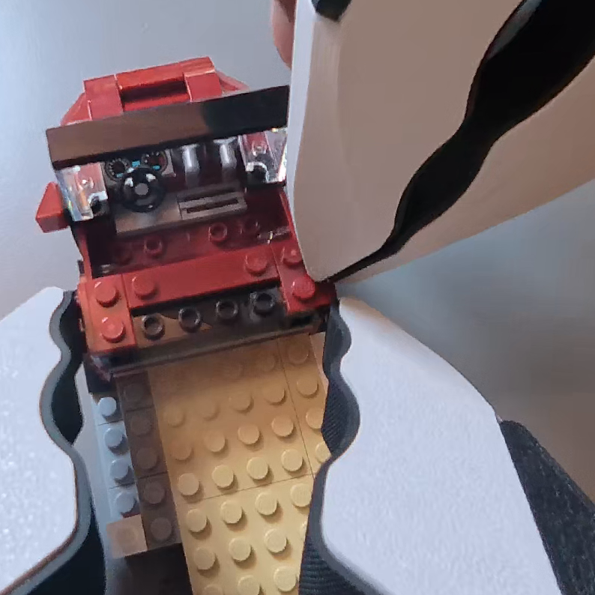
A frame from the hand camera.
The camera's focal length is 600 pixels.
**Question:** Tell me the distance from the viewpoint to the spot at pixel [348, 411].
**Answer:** 9.7 cm.

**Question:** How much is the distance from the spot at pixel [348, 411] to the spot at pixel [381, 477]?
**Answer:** 1.6 cm.

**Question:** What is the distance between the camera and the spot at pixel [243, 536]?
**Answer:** 13.1 cm.

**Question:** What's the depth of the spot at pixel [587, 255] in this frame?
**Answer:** 19.1 cm.

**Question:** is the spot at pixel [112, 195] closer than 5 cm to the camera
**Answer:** No.

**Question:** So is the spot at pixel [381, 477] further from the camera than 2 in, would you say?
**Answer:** Yes.

